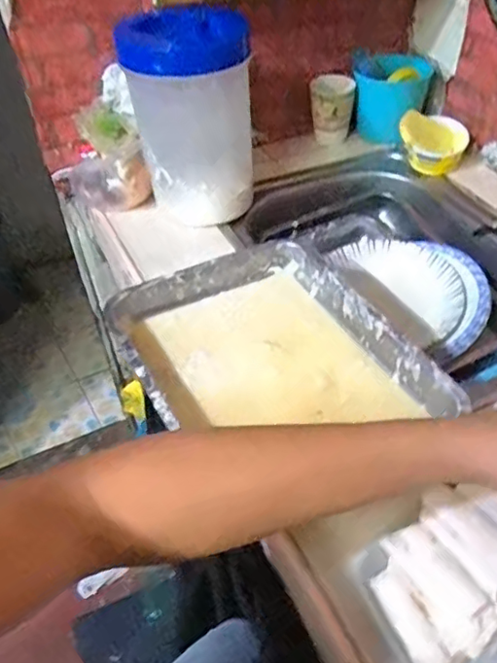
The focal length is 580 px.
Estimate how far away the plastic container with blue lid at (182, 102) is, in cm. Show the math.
Opposite edges: (183, 5), (189, 226)
True size ≈ 30.7 cm
Apparent size = √((189 - 183)² + (226 - 5)²) = 221 px
Depth = focal length · true size / apparent size = 580 · 30.7 / 221 = 80.6 cm
